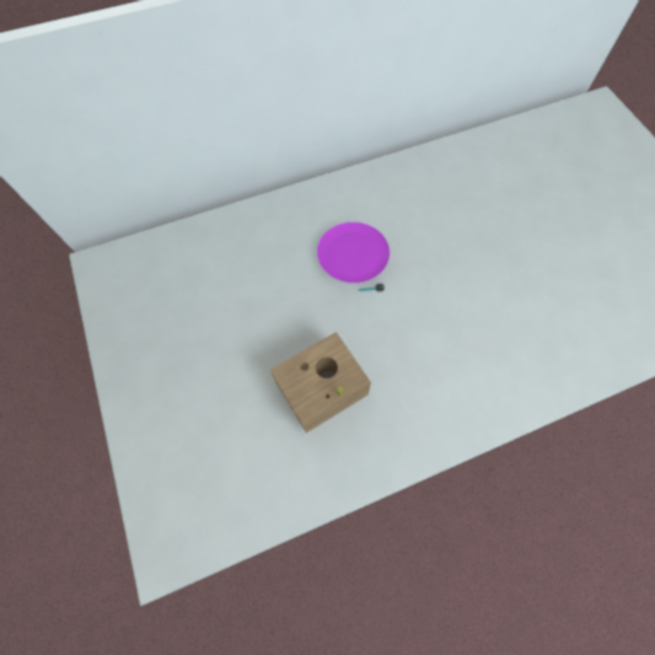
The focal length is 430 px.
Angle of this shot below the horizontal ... 65°
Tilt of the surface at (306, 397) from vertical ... 90°
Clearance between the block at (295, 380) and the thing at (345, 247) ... 13 centimeters
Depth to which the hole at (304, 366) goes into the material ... 1 centimeter
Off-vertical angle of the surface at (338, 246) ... 90°
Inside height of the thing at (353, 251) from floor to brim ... 1 centimeter
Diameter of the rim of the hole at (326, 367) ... 4 centimeters
